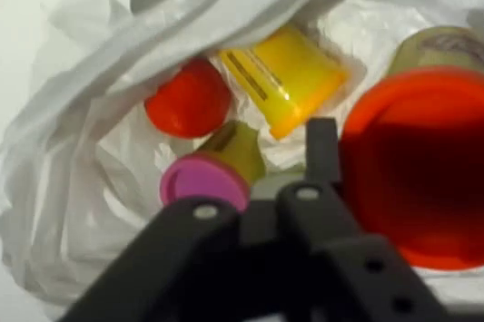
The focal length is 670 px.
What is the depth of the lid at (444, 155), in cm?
15.4
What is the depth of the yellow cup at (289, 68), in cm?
32.7
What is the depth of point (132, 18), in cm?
29.2
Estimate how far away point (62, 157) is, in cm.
30.8
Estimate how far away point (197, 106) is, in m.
0.34
